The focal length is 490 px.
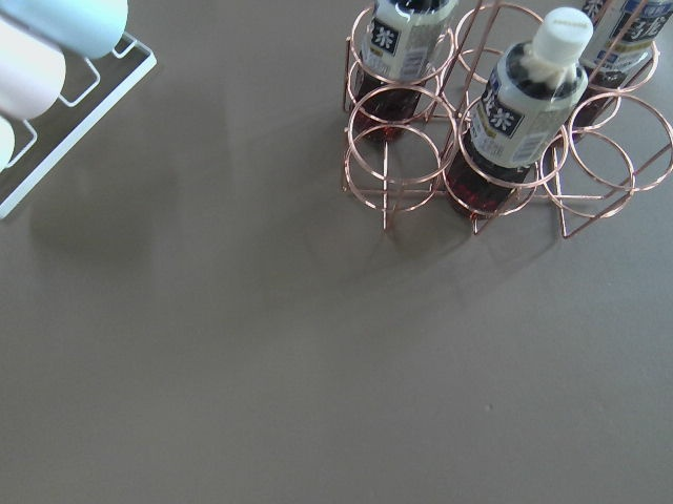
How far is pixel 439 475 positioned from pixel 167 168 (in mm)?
378

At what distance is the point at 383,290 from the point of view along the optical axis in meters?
0.46

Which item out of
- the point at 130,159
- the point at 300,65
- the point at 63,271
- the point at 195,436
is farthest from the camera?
the point at 300,65

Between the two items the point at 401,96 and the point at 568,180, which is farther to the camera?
the point at 568,180

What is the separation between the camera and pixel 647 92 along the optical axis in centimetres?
53.6

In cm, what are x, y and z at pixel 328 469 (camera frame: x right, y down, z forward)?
(-0.7, 18.3, 41.6)

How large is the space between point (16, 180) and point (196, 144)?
17.2 centimetres

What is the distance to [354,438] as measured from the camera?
424 mm

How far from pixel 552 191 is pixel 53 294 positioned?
48.9 cm

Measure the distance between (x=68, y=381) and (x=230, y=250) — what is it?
17.9 centimetres

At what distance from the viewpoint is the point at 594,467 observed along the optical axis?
429mm

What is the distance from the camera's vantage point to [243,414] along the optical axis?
0.42 meters

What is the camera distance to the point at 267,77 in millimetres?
512

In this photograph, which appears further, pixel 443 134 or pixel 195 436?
pixel 443 134

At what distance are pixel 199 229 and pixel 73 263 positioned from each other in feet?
0.39

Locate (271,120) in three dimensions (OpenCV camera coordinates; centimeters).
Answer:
(-6.6, -13.8, 49.9)

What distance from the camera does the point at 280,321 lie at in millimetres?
447

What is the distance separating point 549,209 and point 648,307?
0.13 metres

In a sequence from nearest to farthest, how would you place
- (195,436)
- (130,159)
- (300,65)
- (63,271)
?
(195,436)
(63,271)
(130,159)
(300,65)

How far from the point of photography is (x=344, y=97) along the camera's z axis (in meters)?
0.51

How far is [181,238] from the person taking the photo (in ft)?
1.51

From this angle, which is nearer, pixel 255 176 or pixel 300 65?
pixel 255 176

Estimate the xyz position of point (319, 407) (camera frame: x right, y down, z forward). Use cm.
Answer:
(-1.6, 13.4, 42.9)
